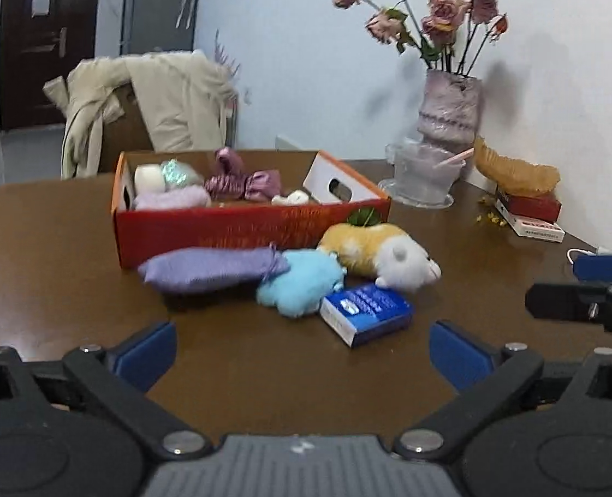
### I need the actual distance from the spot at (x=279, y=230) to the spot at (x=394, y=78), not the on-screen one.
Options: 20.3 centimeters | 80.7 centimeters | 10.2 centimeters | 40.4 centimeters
80.7 centimeters

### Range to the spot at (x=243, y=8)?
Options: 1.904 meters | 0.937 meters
1.904 meters

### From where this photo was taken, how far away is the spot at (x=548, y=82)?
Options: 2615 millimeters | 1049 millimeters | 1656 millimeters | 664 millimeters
664 millimeters

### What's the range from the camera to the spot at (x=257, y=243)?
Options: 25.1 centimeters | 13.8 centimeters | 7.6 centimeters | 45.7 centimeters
45.7 centimeters

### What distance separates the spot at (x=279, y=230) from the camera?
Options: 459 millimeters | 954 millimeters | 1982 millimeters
459 millimeters

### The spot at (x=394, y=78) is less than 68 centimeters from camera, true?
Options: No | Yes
No

